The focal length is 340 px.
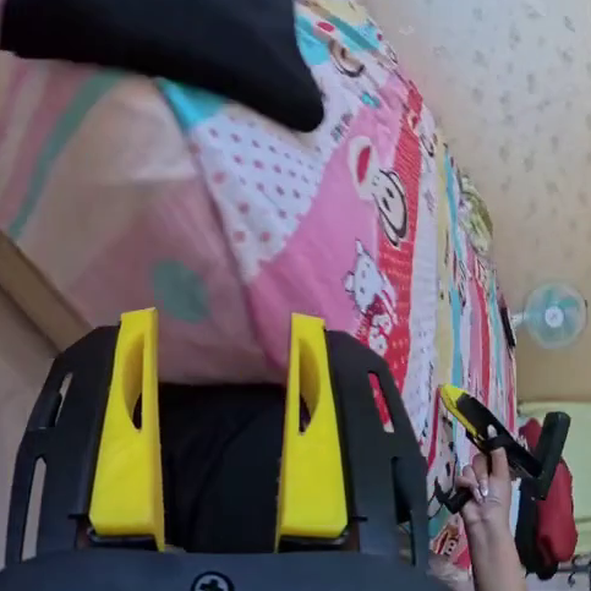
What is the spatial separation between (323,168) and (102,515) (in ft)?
1.173

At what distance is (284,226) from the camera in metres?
0.262

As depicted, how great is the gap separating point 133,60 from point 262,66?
0.114 meters

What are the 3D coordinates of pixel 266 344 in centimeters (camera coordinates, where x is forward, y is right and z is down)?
(25.0, -2.1, 3.5)

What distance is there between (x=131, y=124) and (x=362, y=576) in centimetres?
25.6

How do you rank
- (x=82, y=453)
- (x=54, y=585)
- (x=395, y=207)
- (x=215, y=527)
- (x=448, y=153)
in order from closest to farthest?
1. (x=54, y=585)
2. (x=82, y=453)
3. (x=215, y=527)
4. (x=395, y=207)
5. (x=448, y=153)

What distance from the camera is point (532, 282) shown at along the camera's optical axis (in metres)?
1.571

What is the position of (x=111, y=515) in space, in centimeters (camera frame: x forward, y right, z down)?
(5.3, -3.5, 4.4)

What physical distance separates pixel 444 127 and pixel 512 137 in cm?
29.4

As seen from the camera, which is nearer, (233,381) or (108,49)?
(108,49)

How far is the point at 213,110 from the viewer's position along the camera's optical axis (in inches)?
9.33

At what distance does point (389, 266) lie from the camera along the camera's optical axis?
425mm

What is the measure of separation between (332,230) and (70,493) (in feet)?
0.986

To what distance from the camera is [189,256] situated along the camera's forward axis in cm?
23.2

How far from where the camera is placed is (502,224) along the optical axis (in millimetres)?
1482

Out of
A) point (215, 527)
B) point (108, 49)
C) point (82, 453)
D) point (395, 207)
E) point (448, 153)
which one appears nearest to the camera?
point (82, 453)

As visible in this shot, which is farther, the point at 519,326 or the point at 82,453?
the point at 519,326

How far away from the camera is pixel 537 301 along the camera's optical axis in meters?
1.446

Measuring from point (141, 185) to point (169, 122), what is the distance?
4.7 cm

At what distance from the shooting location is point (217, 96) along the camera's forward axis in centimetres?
24.6

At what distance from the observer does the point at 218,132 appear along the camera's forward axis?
23.4 cm

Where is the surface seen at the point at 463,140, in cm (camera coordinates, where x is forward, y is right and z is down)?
(134.0, 73.3, -65.7)
